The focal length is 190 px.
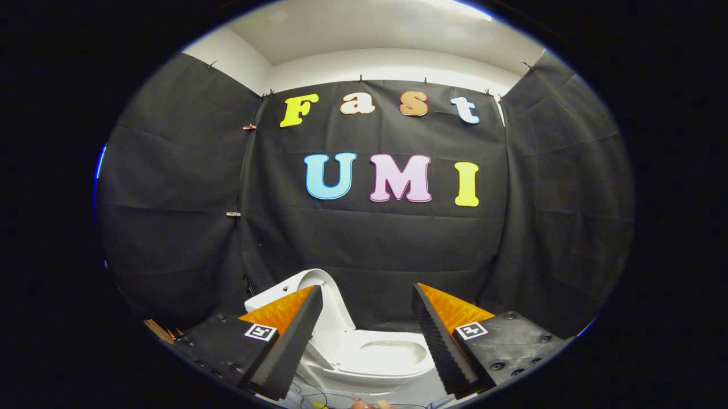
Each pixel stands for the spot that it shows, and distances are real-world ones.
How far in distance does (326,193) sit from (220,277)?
93.1cm

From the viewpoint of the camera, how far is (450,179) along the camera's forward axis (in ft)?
3.224

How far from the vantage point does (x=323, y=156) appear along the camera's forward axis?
1.045 meters

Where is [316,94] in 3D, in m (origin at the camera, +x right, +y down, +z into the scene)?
(-0.403, -1.030, 1.109)

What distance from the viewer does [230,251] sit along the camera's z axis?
0.914 meters

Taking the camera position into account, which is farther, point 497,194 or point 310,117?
point 310,117

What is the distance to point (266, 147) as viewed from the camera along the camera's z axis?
1064 mm

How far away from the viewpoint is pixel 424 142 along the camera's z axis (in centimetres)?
102.1

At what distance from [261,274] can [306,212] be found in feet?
1.859

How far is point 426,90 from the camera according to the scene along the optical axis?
3.466 ft

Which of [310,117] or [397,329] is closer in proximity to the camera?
[397,329]

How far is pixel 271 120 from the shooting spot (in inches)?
42.95

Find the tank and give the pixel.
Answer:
(267,299)

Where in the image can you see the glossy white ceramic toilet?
(352, 352)

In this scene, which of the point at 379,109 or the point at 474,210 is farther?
the point at 379,109

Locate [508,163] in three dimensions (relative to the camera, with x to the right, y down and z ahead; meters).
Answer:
(0.923, -0.370, 0.949)

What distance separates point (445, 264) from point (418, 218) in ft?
1.116

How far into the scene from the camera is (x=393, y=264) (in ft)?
3.150

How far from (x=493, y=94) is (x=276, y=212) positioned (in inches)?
76.77
